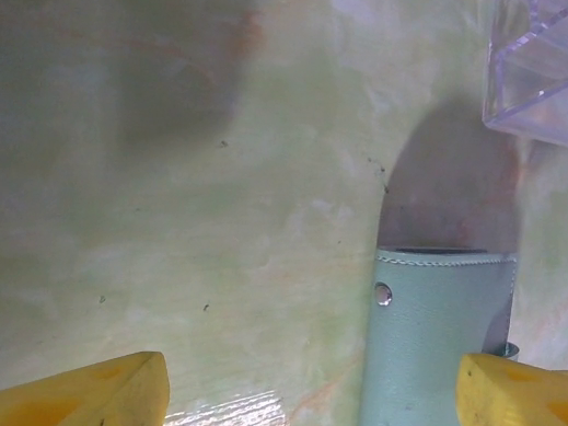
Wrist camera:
Operator: How much is the distance from the spot at pixel column 347, row 273 to the spot at pixel column 299, row 197? [cm] Roughly is fine.
Robot: 3 cm
Operator: The spot at pixel column 136, row 55 — depth? [cm] Roughly is fine.
Robot: 11 cm
Operator: please estimate depth for the spot at pixel column 299, row 197
[cm] Roughly is fine.
Robot: 14 cm
Operator: How far back is the spot at pixel column 235, row 319 relative to the spot at pixel column 37, row 26, as seen by the camera? [cm] Roughly is fine.
Robot: 3 cm
Operator: What distance is the spot at pixel column 306, row 32 from the camera at? [cm] Roughly is fine.
Robot: 14 cm
Operator: Tell me the distance from the camera to the spot at pixel column 347, row 273. [cm] Roughly is fine.
Robot: 15 cm
Operator: Give me the depth of the spot at pixel column 368, row 16. [cm] Roughly is fine.
Robot: 15 cm
